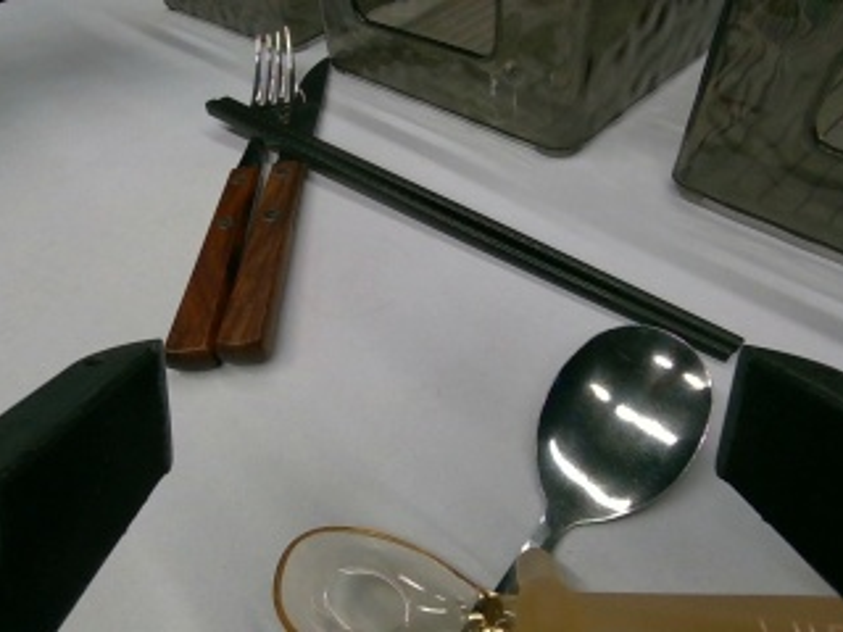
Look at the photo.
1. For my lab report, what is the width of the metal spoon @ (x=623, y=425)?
4 centimeters
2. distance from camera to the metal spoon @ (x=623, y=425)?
14 centimeters
